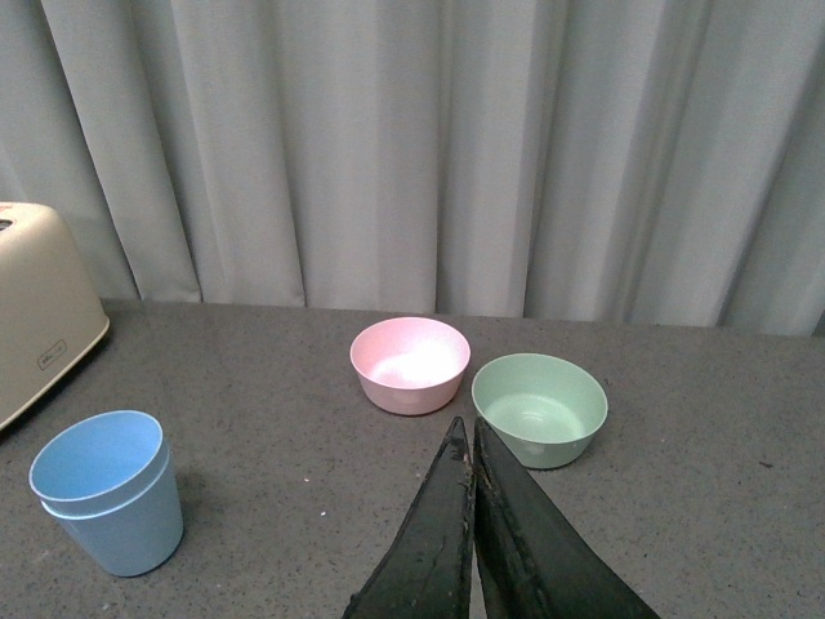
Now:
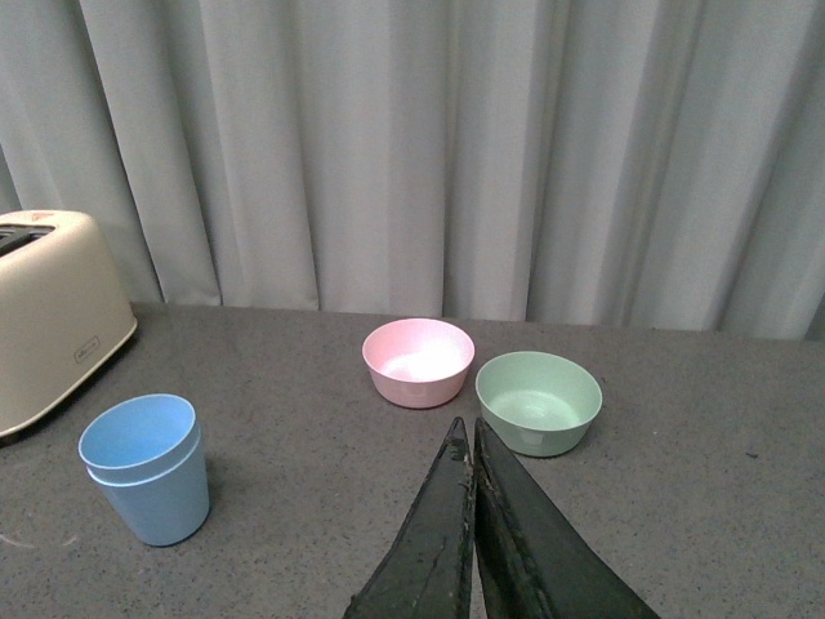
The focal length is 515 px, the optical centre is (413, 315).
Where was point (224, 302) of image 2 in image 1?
[205, 298]
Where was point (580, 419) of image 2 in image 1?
[585, 429]
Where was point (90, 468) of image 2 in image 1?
[44, 501]
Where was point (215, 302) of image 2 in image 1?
[195, 298]
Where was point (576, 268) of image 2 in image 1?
[577, 262]
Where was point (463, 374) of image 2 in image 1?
[458, 378]
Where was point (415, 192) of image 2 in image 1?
[406, 182]
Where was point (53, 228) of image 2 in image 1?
[10, 223]
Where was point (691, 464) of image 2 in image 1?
[702, 476]
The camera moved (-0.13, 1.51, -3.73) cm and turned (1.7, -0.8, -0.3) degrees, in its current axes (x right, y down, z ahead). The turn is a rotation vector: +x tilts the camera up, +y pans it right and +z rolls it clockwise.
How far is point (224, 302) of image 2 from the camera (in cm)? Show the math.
In image 1: (205, 298)
Lens distortion: small
Corrected for the turn = (205, 298) rotated by (-1.7, 0.8, 0.3) degrees = (213, 312)
Shift in x = 213 − 224 = -11 px
Pixels from centre = 213 − 413 = -200 px
Depth = (focal length × move right − pixels from centre × move ahead) / shift = (515 × (-0.13) − (-200) × (-3.73)) / (-11) = (-66.95 − 746) / (-11) = -812.95 / (-11) = 73.9 cm
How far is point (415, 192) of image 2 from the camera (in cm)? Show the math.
In image 1: (406, 182)
Lens distortion: small
Corrected for the turn = (406, 182) rotated by (-1.7, 0.8, 0.3) degrees = (414, 198)
Shift in y = 198 − 192 = 6 px, too small to triangulate
Depth by eye ≈ 60.7 cm
